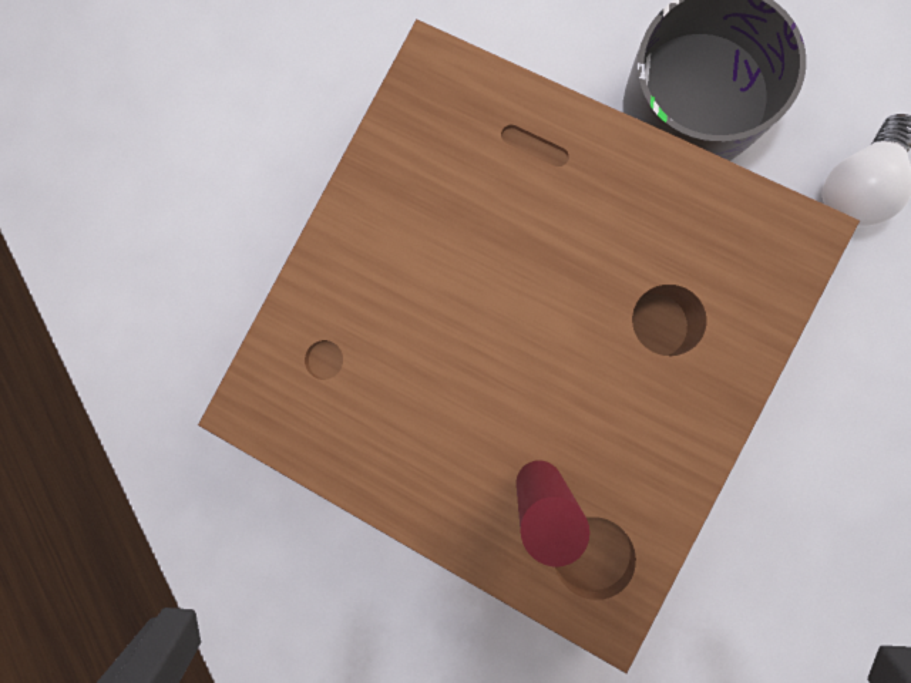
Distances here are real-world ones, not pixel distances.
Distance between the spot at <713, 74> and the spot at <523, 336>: 151 mm
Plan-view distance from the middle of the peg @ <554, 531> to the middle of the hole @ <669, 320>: 80 mm
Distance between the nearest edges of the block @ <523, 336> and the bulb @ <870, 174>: 10 mm
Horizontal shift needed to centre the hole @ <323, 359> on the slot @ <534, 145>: 121 mm
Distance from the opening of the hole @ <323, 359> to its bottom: 5 mm
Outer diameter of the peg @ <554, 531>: 18 mm
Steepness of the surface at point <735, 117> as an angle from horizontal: 0°
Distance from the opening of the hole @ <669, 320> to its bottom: 23 mm
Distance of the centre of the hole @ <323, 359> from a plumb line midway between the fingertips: 91 mm
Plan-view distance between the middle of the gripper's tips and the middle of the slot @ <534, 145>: 136 mm
